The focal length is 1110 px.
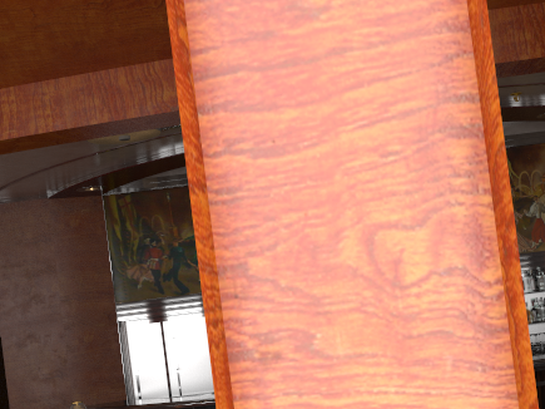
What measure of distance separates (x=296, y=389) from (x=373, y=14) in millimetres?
569

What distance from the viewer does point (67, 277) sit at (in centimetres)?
1319

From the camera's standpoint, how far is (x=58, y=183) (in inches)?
498

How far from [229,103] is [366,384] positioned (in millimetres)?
469

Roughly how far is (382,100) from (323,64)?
4.1 inches

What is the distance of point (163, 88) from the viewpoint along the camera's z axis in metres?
4.27

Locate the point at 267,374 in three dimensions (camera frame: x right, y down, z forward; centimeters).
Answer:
(-1, 25, 165)

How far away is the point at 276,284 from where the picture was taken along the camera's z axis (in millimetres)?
1664

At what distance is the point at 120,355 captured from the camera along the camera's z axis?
1329 centimetres

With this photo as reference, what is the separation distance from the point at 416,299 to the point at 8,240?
12008 mm

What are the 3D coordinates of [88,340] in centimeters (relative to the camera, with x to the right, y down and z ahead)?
(-221, 162, 1316)

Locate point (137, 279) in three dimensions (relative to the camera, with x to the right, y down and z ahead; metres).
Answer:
(-1.65, 0.91, 13.49)

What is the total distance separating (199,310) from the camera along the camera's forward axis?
44.2 feet

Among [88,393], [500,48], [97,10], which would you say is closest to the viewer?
[97,10]

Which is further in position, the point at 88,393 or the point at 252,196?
the point at 88,393

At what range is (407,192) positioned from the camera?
166 cm

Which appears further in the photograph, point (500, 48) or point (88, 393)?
point (88, 393)

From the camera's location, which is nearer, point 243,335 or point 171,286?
point 243,335

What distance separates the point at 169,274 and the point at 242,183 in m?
11.9

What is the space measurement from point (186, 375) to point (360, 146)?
39.9 ft

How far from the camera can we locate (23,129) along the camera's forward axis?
14.3ft

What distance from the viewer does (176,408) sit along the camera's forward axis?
11.0 meters

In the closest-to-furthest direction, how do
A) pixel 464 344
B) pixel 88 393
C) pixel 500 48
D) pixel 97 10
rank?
pixel 464 344 < pixel 97 10 < pixel 500 48 < pixel 88 393
